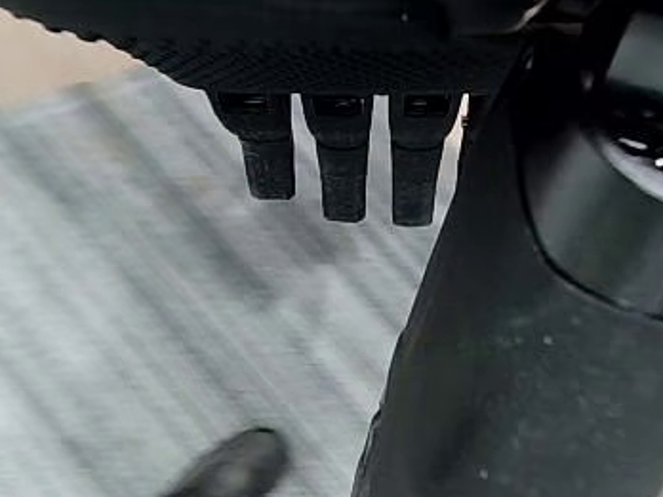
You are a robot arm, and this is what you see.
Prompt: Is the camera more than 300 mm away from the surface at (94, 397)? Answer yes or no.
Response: Yes.

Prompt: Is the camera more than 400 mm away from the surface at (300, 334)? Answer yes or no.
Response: Yes.

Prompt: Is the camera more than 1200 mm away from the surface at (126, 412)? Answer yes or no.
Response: No.

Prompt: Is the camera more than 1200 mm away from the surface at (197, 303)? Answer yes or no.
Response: No.

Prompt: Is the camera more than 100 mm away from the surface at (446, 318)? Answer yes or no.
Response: No.

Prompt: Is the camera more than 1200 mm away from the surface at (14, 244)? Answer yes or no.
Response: No.

